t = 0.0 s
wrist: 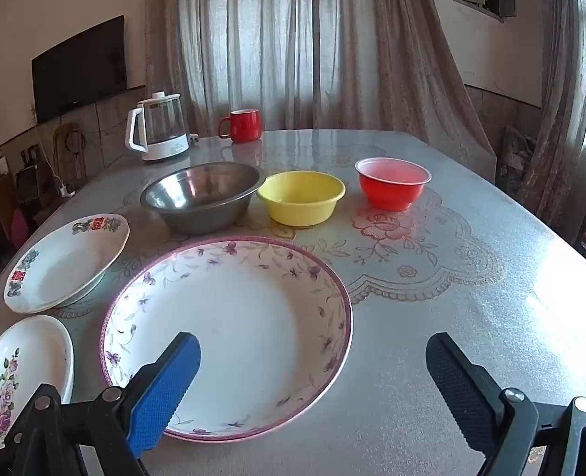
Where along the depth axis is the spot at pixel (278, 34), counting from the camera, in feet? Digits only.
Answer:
4.9
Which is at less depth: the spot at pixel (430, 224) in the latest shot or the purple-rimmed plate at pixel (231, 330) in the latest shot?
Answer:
purple-rimmed plate at pixel (231, 330) in the latest shot
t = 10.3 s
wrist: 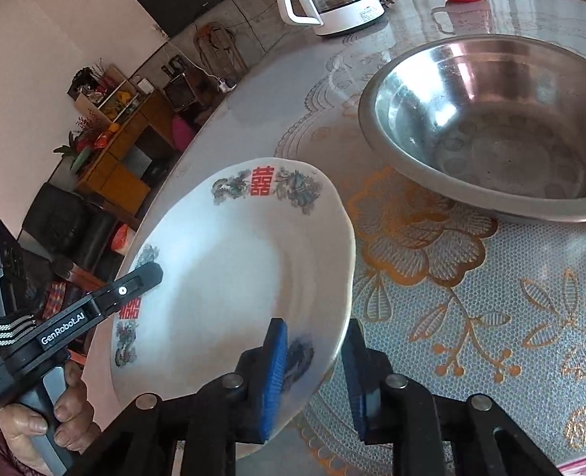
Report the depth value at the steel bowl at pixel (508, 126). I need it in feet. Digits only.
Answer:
0.5
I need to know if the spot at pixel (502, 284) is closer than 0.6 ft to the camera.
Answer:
yes
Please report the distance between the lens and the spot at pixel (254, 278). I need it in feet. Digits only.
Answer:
0.6
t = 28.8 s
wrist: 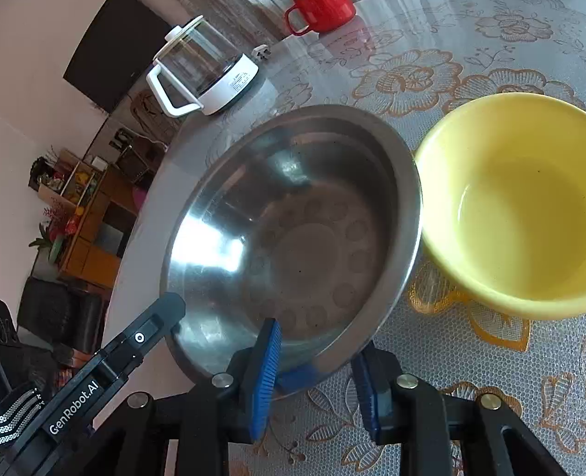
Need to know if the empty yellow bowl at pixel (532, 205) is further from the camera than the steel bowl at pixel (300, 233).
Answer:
no
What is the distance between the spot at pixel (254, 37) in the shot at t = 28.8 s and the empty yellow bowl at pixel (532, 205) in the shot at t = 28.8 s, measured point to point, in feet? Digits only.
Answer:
5.8
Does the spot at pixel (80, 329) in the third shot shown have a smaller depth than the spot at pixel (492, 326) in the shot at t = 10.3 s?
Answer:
no
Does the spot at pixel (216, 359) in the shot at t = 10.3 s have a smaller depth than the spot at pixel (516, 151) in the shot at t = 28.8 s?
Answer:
no
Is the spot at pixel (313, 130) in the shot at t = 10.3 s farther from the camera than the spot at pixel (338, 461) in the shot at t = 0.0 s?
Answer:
yes
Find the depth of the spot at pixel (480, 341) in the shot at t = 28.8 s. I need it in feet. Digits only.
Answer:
0.3
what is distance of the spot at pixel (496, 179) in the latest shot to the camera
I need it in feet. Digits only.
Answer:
0.4
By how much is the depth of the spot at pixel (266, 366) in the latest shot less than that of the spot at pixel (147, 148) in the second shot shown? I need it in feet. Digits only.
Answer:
8.4
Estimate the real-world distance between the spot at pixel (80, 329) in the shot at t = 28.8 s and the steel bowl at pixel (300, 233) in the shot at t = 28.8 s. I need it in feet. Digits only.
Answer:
8.6
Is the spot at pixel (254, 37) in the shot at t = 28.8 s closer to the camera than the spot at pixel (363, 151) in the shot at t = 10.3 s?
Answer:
no
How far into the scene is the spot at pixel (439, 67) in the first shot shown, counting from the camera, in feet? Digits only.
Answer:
4.9
